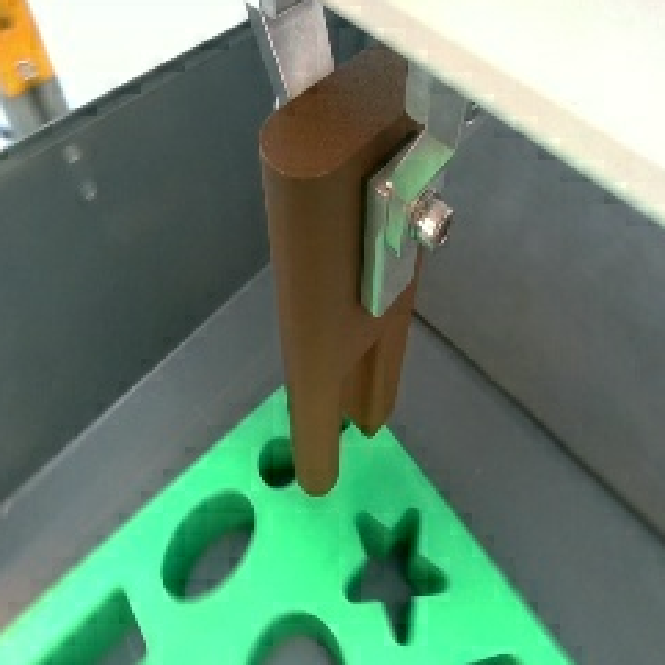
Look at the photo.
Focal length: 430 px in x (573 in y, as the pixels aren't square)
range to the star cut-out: 11.0 in
